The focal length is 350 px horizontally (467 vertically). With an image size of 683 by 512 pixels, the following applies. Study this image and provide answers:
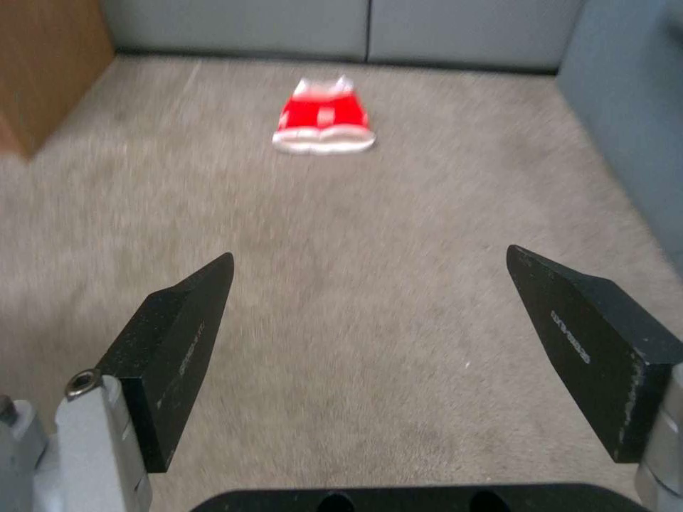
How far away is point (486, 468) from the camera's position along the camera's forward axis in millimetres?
319

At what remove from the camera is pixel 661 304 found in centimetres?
41.8

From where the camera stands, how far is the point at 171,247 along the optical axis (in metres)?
0.448

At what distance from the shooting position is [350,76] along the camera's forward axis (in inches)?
27.64

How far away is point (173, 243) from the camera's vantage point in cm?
45.2

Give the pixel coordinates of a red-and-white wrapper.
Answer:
[324, 126]

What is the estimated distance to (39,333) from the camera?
37.5 cm
